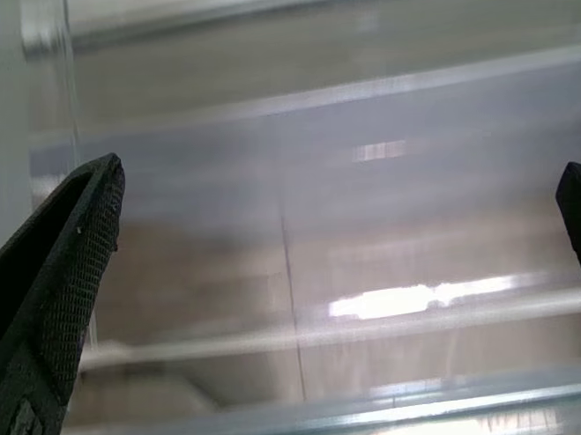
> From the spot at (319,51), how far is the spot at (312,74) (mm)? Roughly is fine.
16 mm.
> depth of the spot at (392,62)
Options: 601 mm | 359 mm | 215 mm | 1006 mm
359 mm
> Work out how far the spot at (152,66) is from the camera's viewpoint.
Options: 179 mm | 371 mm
371 mm
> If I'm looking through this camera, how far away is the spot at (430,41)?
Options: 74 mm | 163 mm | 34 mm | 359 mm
359 mm
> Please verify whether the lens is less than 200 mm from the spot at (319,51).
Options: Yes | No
No
